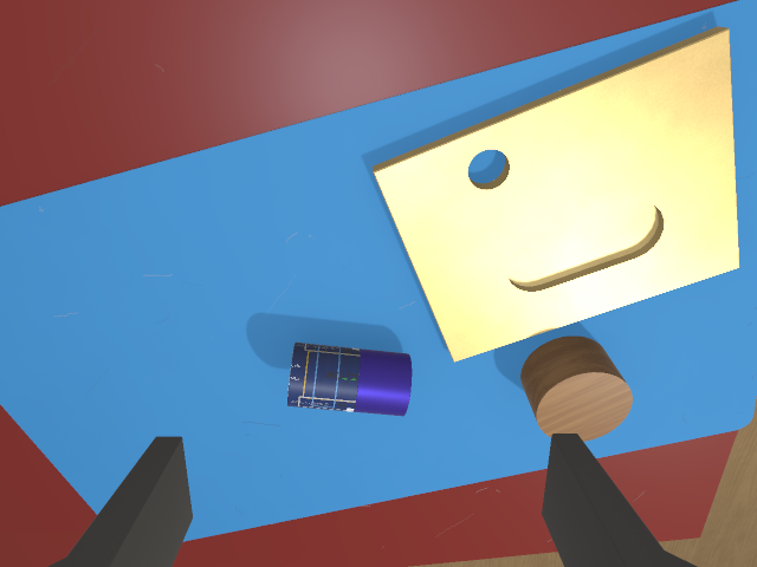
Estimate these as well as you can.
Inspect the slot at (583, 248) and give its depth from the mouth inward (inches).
0.2
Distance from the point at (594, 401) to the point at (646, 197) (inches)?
4.2
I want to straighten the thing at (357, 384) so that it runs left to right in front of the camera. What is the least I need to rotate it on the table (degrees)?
9
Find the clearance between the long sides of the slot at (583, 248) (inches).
1.2
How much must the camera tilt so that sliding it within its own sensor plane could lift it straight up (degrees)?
59
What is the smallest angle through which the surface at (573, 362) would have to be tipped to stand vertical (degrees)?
0
